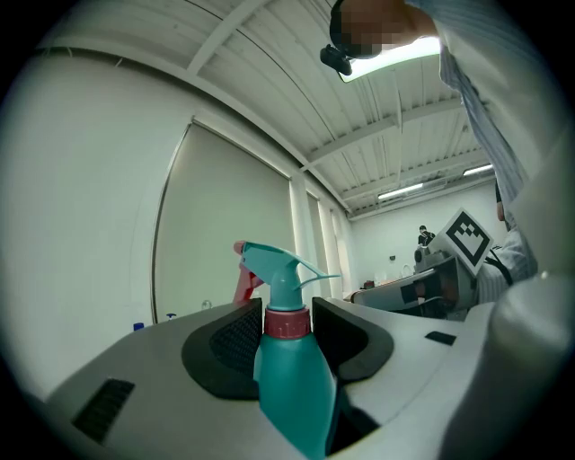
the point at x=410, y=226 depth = 3.32 m
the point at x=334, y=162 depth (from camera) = 2.34 m
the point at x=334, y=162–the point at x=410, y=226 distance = 3.24 m
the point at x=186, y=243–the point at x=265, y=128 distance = 1.49 m
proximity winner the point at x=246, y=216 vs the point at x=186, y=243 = the point at x=186, y=243
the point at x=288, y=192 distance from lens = 2.09 m
